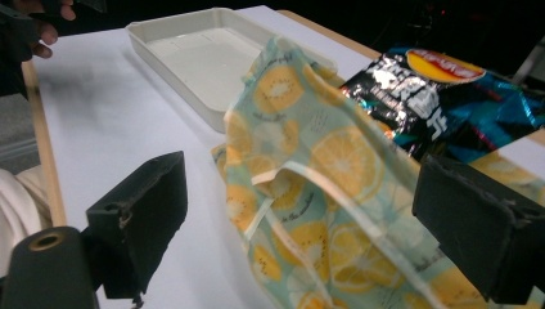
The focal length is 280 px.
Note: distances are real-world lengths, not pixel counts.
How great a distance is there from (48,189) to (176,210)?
0.26 meters

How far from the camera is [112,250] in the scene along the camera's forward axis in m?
0.06

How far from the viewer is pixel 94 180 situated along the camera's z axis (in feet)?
0.92

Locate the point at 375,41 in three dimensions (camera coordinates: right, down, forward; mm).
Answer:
(575, -621, 1540)

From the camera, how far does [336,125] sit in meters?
0.20

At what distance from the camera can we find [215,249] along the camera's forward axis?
9.27 inches

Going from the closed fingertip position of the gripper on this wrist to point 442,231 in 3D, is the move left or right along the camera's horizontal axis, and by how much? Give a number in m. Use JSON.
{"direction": "right", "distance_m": 0.041}

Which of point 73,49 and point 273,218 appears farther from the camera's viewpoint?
point 73,49

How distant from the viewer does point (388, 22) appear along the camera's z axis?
145.0cm

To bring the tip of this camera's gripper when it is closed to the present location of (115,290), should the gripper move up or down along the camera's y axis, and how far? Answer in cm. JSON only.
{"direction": "down", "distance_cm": 2.6}

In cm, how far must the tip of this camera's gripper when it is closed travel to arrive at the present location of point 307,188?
11.1

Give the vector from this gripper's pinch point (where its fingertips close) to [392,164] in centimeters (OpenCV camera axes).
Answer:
(6.6, 0.0, 6.0)

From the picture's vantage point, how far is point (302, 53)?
0.24 metres

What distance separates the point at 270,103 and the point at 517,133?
0.19 meters

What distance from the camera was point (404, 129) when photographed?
0.713 feet

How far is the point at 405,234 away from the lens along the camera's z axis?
0.17 m

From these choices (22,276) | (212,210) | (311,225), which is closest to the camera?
(22,276)

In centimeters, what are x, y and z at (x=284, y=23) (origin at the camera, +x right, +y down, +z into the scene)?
(2.8, -28.9, 61.9)

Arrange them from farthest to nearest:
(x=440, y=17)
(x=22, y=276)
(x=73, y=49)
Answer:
(x=440, y=17), (x=73, y=49), (x=22, y=276)

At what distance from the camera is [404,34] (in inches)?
59.92

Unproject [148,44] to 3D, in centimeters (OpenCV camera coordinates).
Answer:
(-22.1, -19.6, 49.7)

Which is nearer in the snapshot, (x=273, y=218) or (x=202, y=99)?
(x=273, y=218)

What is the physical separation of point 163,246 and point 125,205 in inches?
0.83

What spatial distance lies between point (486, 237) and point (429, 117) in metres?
0.17

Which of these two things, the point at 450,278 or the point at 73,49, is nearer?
the point at 450,278

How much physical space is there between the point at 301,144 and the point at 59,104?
344 millimetres
